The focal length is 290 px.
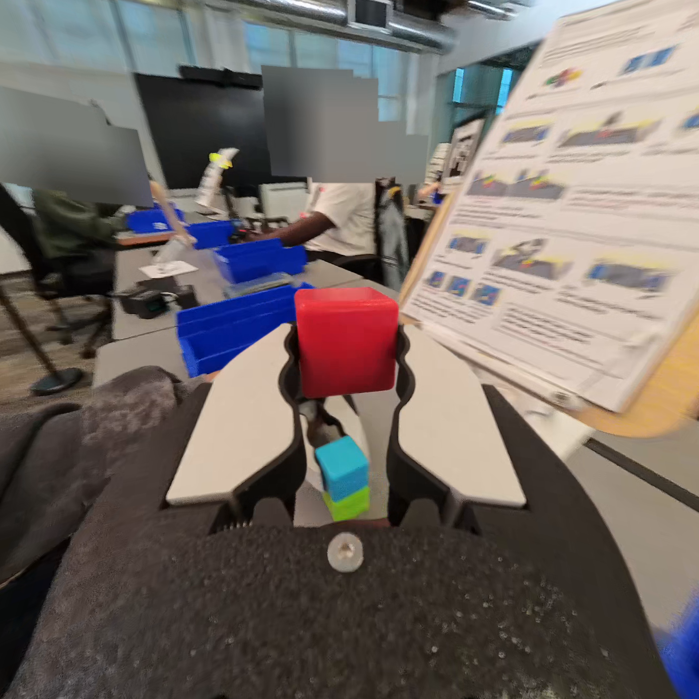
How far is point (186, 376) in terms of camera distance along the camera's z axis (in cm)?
56.4

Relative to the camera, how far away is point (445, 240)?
430 millimetres

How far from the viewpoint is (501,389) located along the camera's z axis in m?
0.486

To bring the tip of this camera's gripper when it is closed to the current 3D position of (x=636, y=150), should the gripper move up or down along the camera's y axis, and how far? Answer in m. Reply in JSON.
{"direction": "up", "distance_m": 0.187}

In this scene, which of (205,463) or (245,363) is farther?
(245,363)

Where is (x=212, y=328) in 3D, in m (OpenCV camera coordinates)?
(-0.289, -0.044, 0.616)

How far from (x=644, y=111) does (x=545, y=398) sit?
302mm

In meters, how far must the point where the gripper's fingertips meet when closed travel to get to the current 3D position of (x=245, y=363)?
0.058

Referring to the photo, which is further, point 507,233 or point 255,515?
point 507,233

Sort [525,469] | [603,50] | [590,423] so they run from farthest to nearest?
[603,50], [590,423], [525,469]

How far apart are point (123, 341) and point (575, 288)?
2.826ft

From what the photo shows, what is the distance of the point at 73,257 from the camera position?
1773 mm

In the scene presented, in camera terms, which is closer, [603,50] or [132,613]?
[132,613]

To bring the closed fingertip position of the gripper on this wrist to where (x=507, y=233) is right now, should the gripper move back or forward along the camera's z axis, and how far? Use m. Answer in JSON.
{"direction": "forward", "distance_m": 0.221}

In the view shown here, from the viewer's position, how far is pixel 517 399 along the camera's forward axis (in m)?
0.463

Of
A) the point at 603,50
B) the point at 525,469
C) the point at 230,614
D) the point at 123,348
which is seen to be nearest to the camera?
the point at 230,614

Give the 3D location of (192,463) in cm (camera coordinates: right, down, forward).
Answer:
(-3.6, 2.6, 6.7)

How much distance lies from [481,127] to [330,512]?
1428 mm

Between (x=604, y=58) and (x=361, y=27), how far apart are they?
5373mm

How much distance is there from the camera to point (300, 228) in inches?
49.31

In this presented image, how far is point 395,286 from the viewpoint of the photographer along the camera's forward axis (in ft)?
4.871

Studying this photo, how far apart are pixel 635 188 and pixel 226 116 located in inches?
163.30

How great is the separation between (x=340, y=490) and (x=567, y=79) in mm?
544

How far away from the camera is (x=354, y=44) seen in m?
4.567

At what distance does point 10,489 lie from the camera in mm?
306

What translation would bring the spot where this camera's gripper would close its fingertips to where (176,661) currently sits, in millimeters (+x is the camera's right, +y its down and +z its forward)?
(-22, 51, -105)

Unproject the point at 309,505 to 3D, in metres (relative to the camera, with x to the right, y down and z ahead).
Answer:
(-0.046, 0.181, 0.341)
